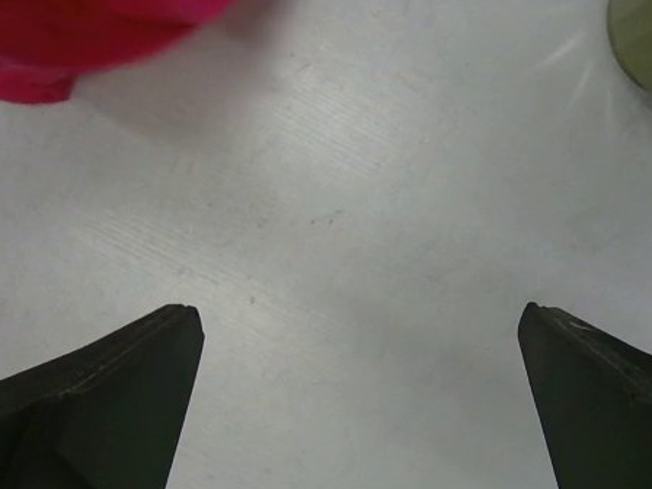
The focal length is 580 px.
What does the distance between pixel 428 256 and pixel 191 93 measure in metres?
0.193

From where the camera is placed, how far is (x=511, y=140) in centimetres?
36.6

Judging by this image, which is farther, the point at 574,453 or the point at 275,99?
the point at 275,99

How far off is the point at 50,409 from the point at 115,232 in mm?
340

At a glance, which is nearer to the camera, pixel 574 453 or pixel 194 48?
pixel 574 453

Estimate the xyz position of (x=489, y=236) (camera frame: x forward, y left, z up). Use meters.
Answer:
(0.374, -0.109, 0.005)

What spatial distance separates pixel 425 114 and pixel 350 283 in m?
0.123

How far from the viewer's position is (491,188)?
1.217 ft

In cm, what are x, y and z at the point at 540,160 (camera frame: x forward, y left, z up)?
(36.5, -14.0, 5.5)

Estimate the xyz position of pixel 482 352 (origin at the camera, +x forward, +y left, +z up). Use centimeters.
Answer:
(38.2, -10.6, -7.3)

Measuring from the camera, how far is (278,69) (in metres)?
0.380

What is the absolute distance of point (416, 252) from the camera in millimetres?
381

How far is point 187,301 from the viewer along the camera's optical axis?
1.325 ft

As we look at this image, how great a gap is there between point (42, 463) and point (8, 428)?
1.0cm

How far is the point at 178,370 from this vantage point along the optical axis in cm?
13.7

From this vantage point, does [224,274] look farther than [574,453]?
Yes

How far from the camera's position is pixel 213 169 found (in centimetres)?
39.2

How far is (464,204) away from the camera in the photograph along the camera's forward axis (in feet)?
1.227

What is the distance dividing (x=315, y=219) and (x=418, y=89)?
109mm

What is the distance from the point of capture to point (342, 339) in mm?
393

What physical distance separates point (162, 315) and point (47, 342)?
1.083 feet
